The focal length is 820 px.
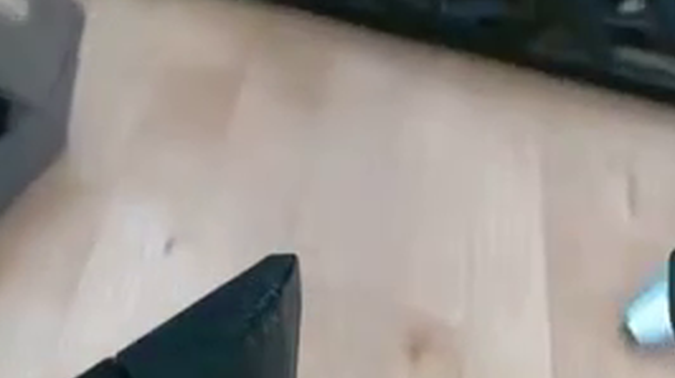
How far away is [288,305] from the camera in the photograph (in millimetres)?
97

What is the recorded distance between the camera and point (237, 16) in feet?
1.70

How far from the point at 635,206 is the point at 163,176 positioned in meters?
0.28

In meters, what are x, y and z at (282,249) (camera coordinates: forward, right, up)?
(0.424, -0.026, -0.030)

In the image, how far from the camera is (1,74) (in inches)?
15.80

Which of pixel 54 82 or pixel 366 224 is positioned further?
pixel 366 224

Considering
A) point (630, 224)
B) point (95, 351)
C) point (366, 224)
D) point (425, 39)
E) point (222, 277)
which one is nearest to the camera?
point (95, 351)

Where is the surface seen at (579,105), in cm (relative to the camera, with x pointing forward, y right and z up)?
(53.9, 16.3, 5.6)

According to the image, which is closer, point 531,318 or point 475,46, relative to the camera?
point 531,318

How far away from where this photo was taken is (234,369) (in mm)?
80

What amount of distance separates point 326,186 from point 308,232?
0.03m

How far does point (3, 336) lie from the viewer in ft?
1.21

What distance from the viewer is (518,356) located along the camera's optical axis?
41.5 cm

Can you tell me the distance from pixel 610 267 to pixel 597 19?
0.27m

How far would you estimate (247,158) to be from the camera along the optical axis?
453 mm

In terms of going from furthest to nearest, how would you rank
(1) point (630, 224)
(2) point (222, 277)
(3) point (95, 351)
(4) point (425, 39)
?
(4) point (425, 39) > (1) point (630, 224) > (2) point (222, 277) > (3) point (95, 351)

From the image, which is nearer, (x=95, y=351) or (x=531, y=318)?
(x=95, y=351)

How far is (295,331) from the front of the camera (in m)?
0.10

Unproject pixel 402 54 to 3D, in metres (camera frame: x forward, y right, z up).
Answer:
(0.530, 0.043, 0.088)

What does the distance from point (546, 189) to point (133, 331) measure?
248mm

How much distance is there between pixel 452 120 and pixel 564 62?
0.10 metres

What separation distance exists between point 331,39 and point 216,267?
7.23 inches

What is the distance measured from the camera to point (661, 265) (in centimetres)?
46.9
